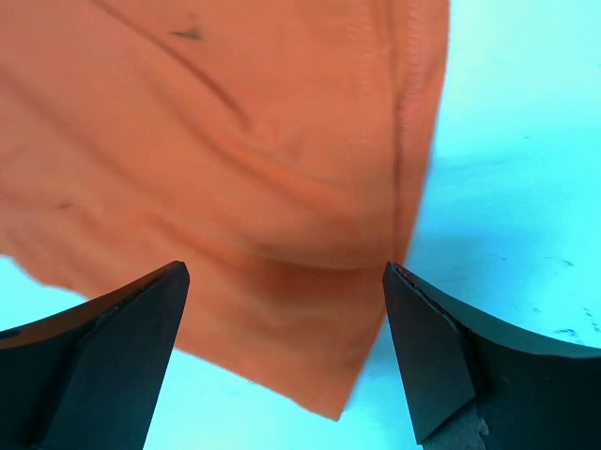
Q1. What's the straight-line gap from fingertip to the orange cloth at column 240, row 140?
A1. roughly 8.0 cm

